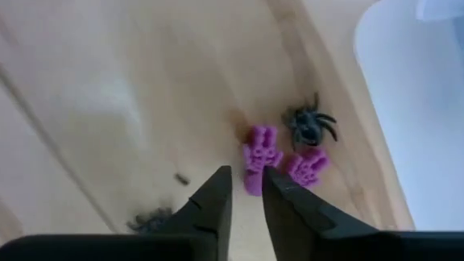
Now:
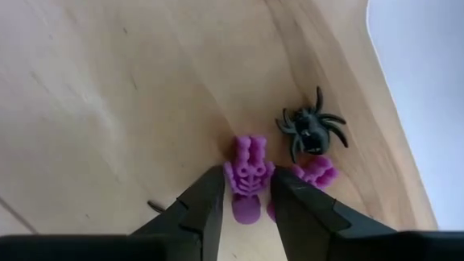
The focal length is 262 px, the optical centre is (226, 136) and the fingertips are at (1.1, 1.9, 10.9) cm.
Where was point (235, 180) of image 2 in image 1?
[251, 159]
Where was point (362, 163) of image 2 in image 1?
[348, 155]
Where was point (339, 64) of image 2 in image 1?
[332, 75]
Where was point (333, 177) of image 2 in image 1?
[324, 165]
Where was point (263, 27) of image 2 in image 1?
[275, 43]
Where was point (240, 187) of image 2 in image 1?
[254, 164]
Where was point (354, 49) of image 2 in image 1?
[345, 65]
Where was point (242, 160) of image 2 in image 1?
[257, 143]
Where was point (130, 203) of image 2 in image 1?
[162, 175]
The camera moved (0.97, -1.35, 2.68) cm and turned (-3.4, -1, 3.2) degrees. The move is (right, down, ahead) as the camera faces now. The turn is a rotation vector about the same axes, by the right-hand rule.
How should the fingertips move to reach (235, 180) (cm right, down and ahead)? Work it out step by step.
Same point in image 1: (251, 159)
Lens distortion: small
Without the rotation = (251, 159) rotated by (3.4, 1, -3.2) degrees = (256, 142)
Disparity in y = 142 - 180 = -38 px
Pixels from centre = 142 - 136 = 6 px
Depth = (focal length * move down - pixels from centre * move ahead) / disparity = (262 * (-1.35) - 6 * 2.68) / (-38) = (-353.7 - 16.08) / (-38) = -369.78 / (-38) = 9.7 cm
Right of the camera = (x - centre x) * depth / focal length = (235 - 226) * 9.7 / 262 = 0.3 cm
Down from the camera = (y - centre y) * depth / focal length = (180 - 136) * 9.7 / 262 = 1.6 cm
Offset = (right, down, depth) - fingertips = (0.3, 1.6, 9.7) - (1.1, 1.9, 10.9) = (-0.8, -0.3, -1.2) cm
Between the fingers? yes
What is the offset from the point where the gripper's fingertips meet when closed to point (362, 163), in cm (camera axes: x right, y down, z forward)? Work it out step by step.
Same point in image 1: (348, 155)
Lens distortion: small
Without the rotation = (348, 155) rotated by (3.4, 1, -3.2) degrees = (354, 133)
Disparity in y = 133 - 163 = -30 px
Pixels from centre = 133 - 136 = -3 px
Depth = (focal length * move down - pixels from centre * move ahead) / disparity = (262 * (-1.35) - (-3) * 2.68) / (-30) = (-353.7 - (-8.04)) / (-30) = -345.66 / (-30) = 11.5 cm
Right of the camera = (x - centre x) * depth / focal length = (362 - 226) * 11.5 / 262 = 6.0 cm
Down from the camera = (y - centre y) * depth / focal length = (163 - 136) * 11.5 / 262 = 1.2 cm
Offset = (right, down, depth) - fingertips = (6.0, 1.2, 11.5) - (1.1, 1.9, 10.9) = (4.9, -0.7, 0.6) cm
Between the fingers? maybe
